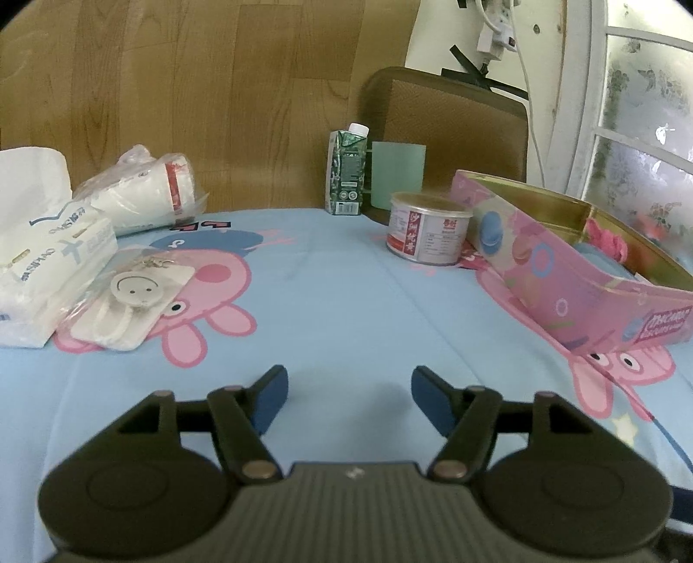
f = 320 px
- am i right that point column 614, row 340 is further from camera than point column 125, row 361
- yes
- Of the two, point column 572, row 252 and point column 321, row 253, which one is farther back?
- point column 321, row 253
- Determine whether point column 199, row 178 is located at a distance greater than 40 in from the camera.
- no
- What depth would a depth sensor at the camera report for point column 438, row 354?
- around 7.4 in
- Less than 7 in between the lens and point column 299, row 130?
- no
